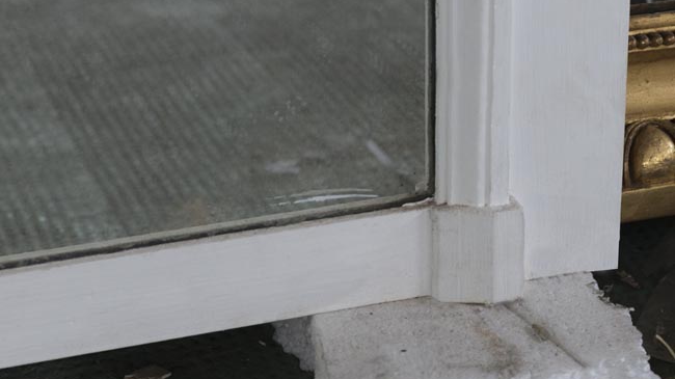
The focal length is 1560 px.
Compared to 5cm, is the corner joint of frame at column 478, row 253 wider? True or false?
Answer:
true
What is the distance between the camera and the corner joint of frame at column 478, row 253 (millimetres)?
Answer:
around 1108mm
